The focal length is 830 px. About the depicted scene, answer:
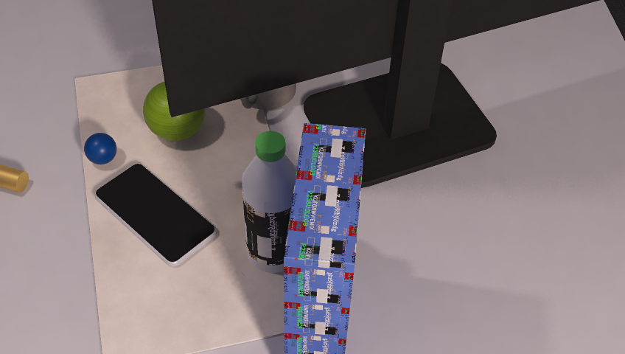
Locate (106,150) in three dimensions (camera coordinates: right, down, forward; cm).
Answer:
(-25.3, -3.3, 102.1)

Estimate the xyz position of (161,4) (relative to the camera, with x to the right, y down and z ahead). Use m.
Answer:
(-0.147, -0.167, 0.810)

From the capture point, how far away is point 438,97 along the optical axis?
1.13 metres

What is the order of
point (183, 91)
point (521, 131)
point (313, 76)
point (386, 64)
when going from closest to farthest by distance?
point (183, 91) < point (313, 76) < point (521, 131) < point (386, 64)

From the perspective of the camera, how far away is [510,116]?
112.1cm

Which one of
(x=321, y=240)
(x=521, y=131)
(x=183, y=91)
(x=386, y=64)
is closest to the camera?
(x=321, y=240)

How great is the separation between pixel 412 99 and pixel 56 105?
0.47 meters

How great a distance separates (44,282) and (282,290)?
26.8 centimetres

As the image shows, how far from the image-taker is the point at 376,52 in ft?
3.23

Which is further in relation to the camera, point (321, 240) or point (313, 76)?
point (313, 76)

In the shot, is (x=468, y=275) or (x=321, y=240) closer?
(x=321, y=240)

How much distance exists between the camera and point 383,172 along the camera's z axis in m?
1.04

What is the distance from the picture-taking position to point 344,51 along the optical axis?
960 millimetres

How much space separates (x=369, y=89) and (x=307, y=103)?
89 mm

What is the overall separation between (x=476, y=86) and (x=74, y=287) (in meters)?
0.60

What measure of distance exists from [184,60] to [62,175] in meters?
0.27

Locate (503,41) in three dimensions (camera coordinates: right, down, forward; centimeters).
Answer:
(27.8, -19.8, 121.7)

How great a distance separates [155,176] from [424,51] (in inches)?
14.16

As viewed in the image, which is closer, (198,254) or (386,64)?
(198,254)

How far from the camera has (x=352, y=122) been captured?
1.09 metres

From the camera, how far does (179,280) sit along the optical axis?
0.94m

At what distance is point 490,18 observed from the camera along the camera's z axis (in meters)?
1.02

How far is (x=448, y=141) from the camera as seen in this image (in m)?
1.08
